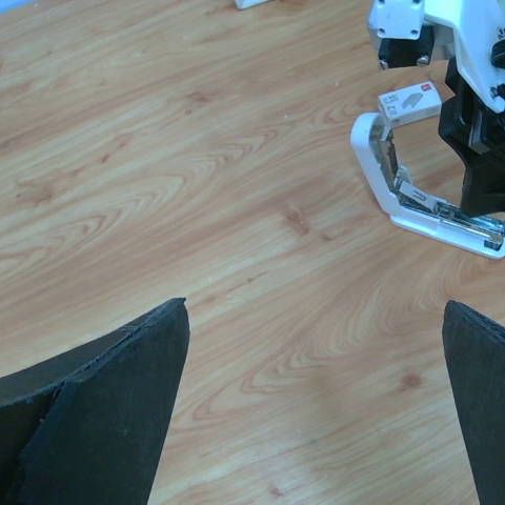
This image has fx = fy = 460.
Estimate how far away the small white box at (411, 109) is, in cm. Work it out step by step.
Real size ≈ 3.3 cm
Edges: (406, 88), (415, 121)
Size in pixels = √((415 - 406)² + (121 - 88)²) = 34 px
Distance = focal length × real size / size in pixels = 460 × 3.3 / 34 = 44.6 cm
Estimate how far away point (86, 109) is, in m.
0.481
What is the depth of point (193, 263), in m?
0.407
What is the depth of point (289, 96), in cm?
46.7
